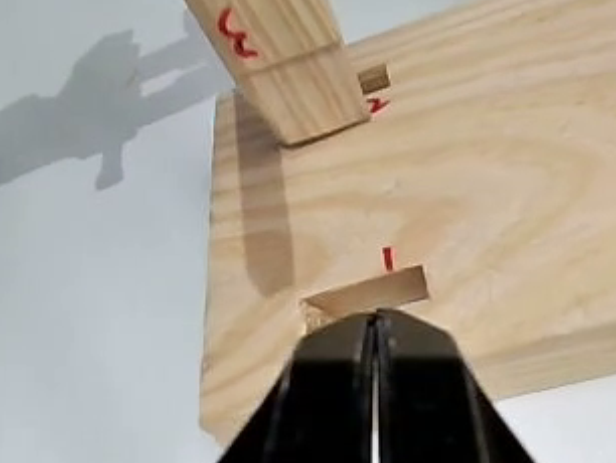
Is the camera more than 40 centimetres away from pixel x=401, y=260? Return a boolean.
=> false
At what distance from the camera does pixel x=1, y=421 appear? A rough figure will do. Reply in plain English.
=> Relative to the camera, pixel x=1, y=421 sits at a depth of 23 centimetres.
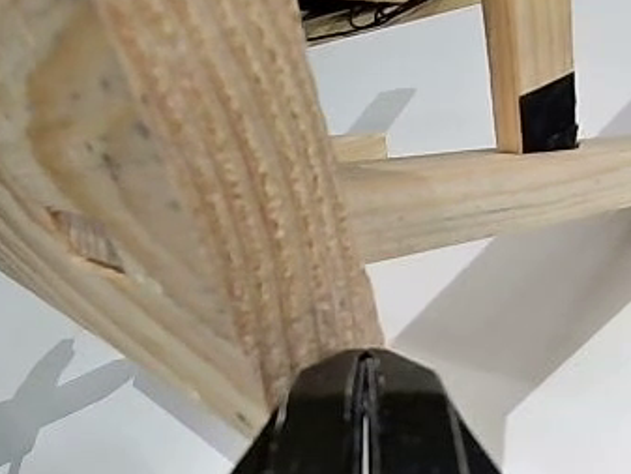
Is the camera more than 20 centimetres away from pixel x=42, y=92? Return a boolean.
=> false
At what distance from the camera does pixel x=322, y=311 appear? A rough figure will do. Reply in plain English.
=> Relative to the camera, pixel x=322, y=311 sits at a depth of 10 centimetres.
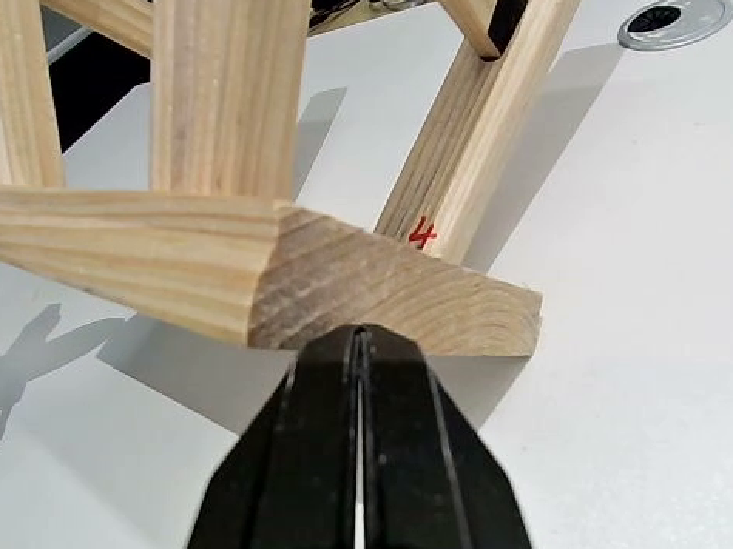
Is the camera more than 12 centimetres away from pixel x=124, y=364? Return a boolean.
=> true
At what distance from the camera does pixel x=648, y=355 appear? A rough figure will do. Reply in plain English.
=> Relative to the camera, pixel x=648, y=355 sits at a depth of 16 centimetres.
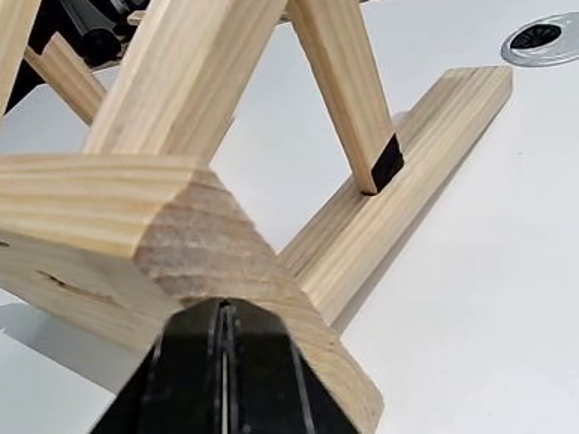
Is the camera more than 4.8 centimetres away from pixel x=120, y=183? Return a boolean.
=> true
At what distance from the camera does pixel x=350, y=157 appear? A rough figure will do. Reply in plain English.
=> Relative to the camera, pixel x=350, y=157 sits at a depth of 21 centimetres.
